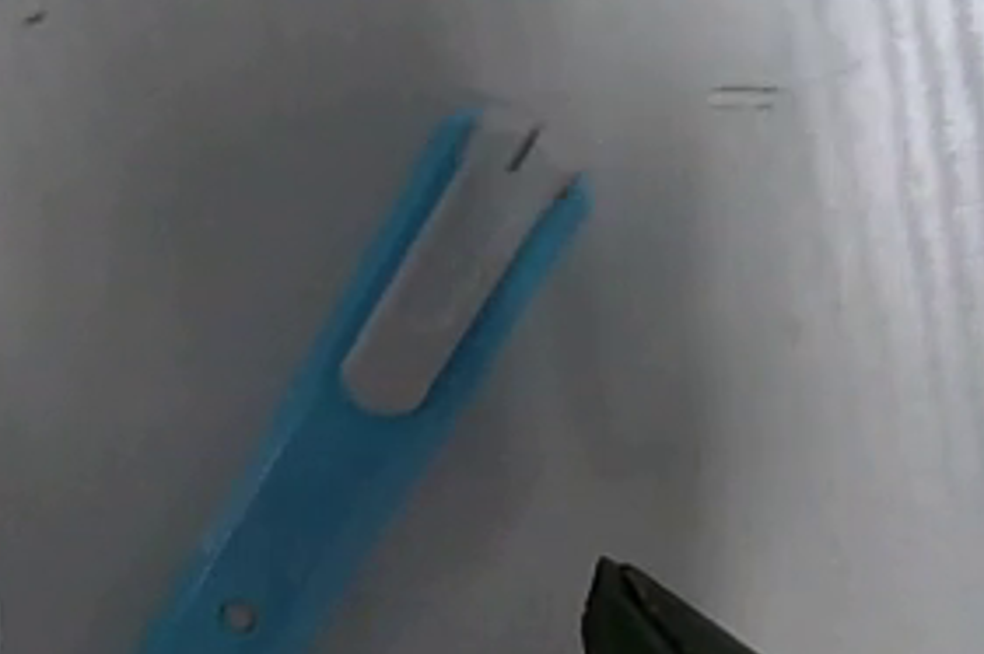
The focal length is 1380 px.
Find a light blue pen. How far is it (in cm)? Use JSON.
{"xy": [292, 533], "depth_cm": 15.9}
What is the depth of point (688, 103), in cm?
14.4
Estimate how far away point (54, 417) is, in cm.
17.1
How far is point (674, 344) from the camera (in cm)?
15.3
